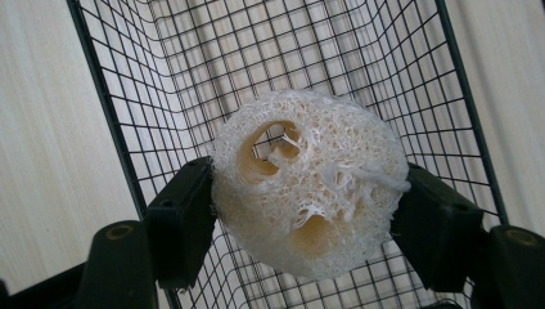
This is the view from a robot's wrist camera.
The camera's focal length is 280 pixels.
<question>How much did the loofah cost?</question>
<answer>I can't tell the loofah's price from the photo.</answer>
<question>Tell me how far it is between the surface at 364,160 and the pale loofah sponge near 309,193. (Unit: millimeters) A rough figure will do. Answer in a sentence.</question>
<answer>They're about 16mm apart.</answer>
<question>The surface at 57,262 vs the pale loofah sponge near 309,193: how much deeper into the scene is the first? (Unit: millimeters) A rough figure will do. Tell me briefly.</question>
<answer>About 136mm further away.</answer>
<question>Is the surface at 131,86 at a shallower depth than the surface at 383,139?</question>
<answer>no</answer>
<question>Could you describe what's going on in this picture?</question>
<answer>Two black gripper fingers are on either side of a pale, fibrous loofah with hollow openings in it. Beneath it is a dark wire mesh basket, set against a light surface.</answer>
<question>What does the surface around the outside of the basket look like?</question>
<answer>It is a pale, light beige surface with a faint wood-like grain.</answer>
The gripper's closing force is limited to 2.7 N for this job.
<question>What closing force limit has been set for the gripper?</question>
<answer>The closing force limit is 2.7 N.</answer>
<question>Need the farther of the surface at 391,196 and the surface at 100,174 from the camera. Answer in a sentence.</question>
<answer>The surface at 100,174 is deeper.</answer>
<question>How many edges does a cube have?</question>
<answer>A cube has 12 edges.</answer>
